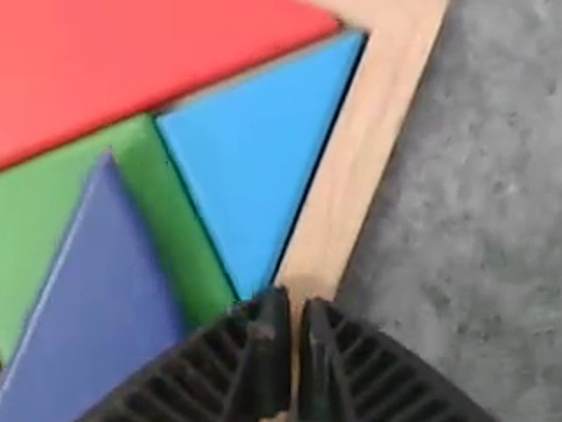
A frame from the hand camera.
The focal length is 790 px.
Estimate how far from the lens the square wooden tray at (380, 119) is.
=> Roughly 4.9 in.
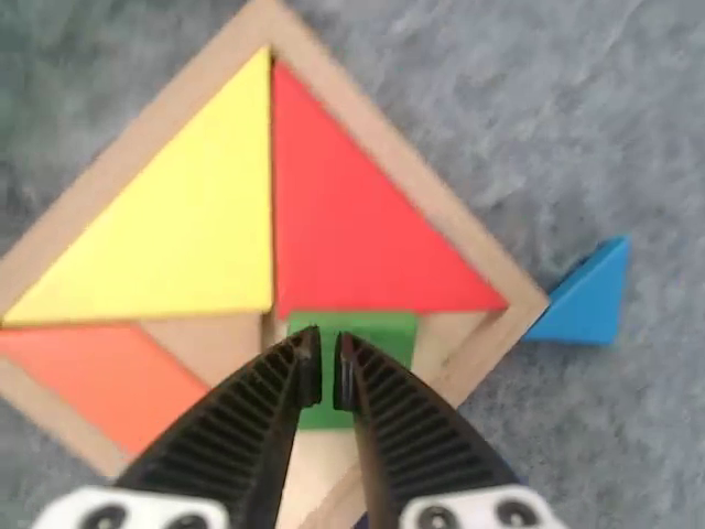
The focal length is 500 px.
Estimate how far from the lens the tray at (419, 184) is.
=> Roughly 5.7 in.
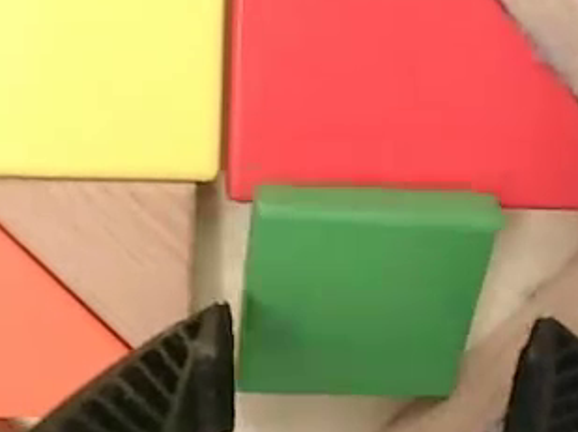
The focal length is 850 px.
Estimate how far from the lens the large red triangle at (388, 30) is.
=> Roughly 5.0 in.
